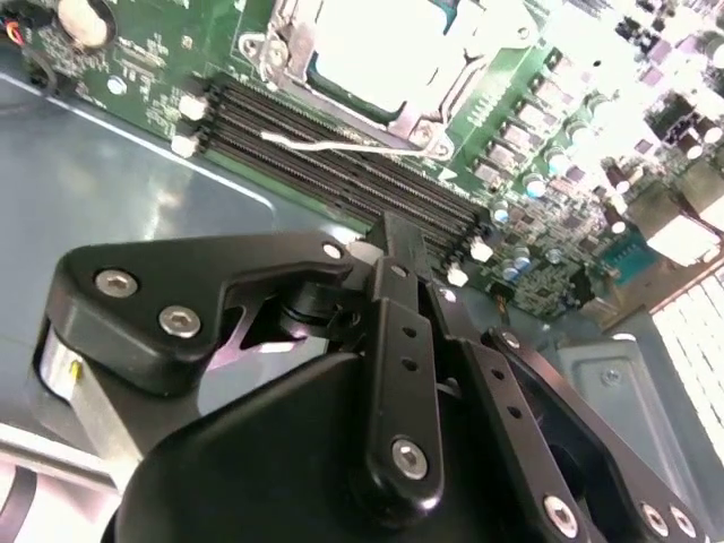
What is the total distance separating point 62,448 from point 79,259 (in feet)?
0.238

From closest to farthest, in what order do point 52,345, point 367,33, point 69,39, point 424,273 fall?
1. point 52,345
2. point 424,273
3. point 367,33
4. point 69,39

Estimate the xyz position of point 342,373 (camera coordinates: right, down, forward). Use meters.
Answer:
(-0.003, 0.019, 0.082)

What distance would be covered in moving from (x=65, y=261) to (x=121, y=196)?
0.443ft

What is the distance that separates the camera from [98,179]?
7.51 inches

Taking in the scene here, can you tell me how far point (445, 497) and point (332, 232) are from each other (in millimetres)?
179

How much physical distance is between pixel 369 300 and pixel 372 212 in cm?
13.3

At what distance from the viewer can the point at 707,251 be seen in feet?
0.609

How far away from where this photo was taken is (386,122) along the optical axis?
0.195m

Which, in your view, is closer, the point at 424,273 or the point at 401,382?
the point at 401,382

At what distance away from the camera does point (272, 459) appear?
0.061 metres

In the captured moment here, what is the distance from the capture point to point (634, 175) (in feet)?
0.646

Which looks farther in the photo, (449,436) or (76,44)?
(76,44)

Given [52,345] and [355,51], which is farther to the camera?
[355,51]

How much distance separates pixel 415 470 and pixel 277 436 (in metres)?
0.020

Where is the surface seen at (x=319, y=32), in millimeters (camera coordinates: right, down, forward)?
(-16, -92, 173)

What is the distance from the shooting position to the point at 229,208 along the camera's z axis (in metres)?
0.215

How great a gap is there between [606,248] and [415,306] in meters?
0.164

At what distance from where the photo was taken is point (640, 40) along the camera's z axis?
0.506 ft

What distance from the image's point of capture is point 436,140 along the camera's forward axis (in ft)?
0.651

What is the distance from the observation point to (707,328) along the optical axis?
0.178 metres

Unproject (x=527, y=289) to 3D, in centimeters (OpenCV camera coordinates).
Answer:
(9.4, 1.1, 25.2)

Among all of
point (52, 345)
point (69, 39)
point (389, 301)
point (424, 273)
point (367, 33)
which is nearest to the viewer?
point (52, 345)
